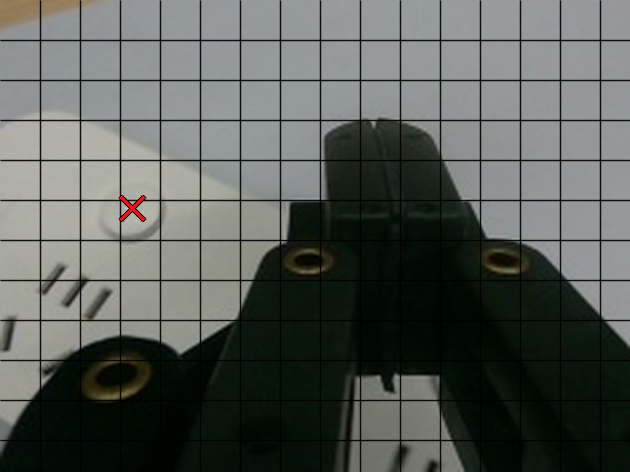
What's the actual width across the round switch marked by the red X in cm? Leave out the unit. 1.5
